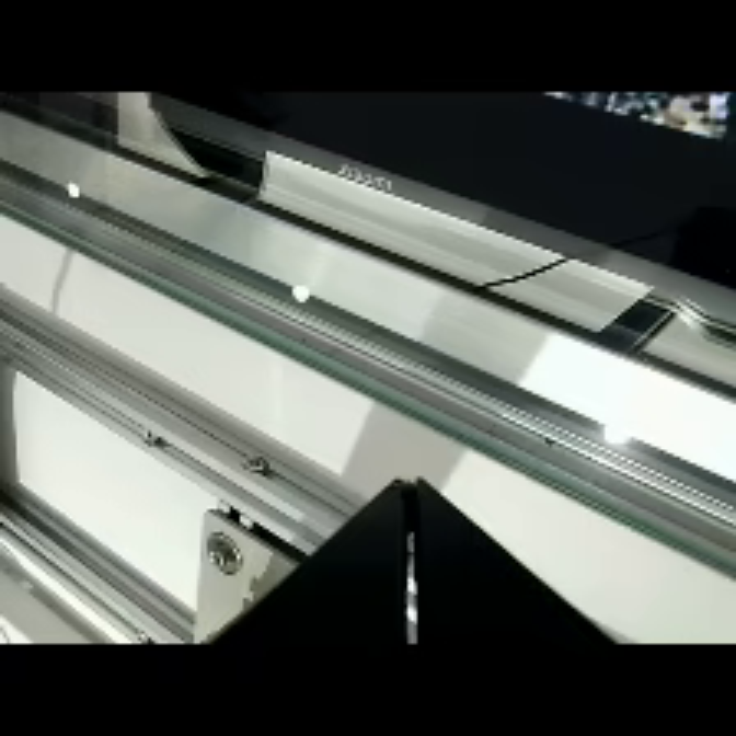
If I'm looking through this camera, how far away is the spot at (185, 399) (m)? 0.355 m or so.
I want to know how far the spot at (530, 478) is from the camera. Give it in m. Around 0.269 m.
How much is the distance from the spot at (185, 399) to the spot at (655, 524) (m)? I'd say 0.208 m.
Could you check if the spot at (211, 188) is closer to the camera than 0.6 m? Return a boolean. True
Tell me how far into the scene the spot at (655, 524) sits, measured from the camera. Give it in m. Roughly 0.250 m.
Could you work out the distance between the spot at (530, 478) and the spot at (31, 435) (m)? Approximately 0.294 m.
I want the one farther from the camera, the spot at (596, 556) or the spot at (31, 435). The spot at (31, 435) is more distant.
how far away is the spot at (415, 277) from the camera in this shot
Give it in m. 0.273 m from the camera.
